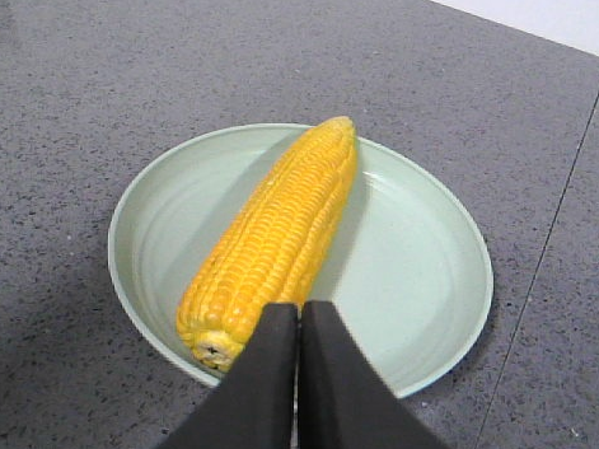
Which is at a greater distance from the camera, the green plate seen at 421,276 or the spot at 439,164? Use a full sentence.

Between the green plate seen at 421,276 and the spot at 439,164, the greater distance from the camera belongs to the spot at 439,164.

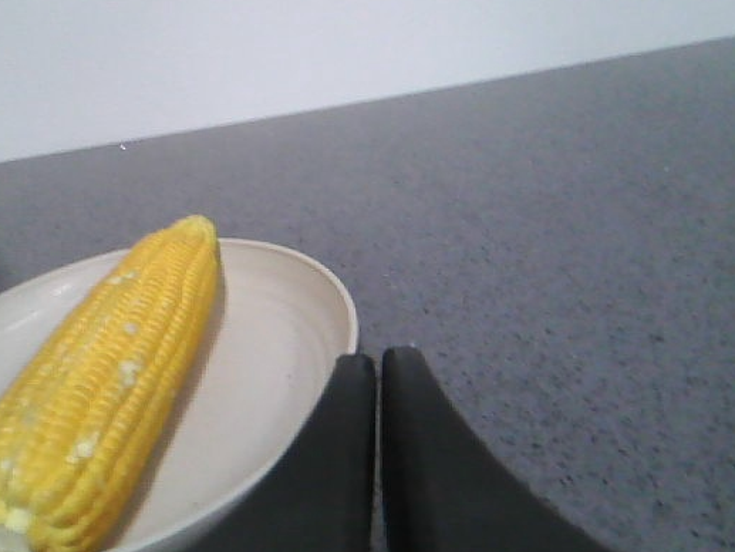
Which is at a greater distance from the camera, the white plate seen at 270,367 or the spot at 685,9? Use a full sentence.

Between the white plate seen at 270,367 and the spot at 685,9, the greater distance from the camera belongs to the spot at 685,9.

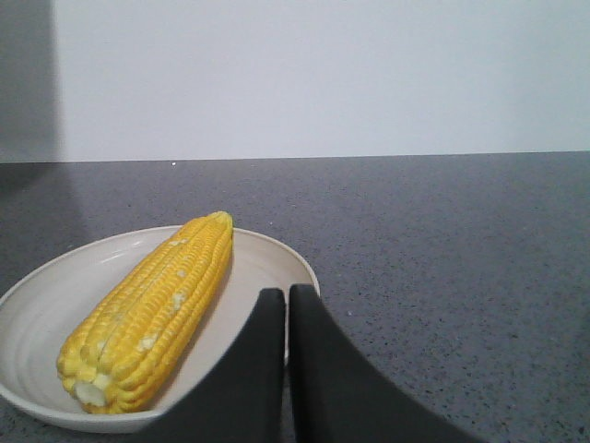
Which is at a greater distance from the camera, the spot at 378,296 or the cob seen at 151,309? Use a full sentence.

Between the spot at 378,296 and the cob seen at 151,309, the greater distance from the camera belongs to the spot at 378,296.

